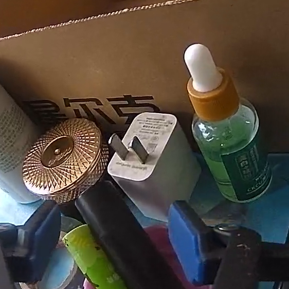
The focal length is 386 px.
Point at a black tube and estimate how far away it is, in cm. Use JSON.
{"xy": [133, 257], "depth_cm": 17.5}
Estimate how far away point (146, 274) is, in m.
0.17
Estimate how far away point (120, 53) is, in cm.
19.6
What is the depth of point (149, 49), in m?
0.18
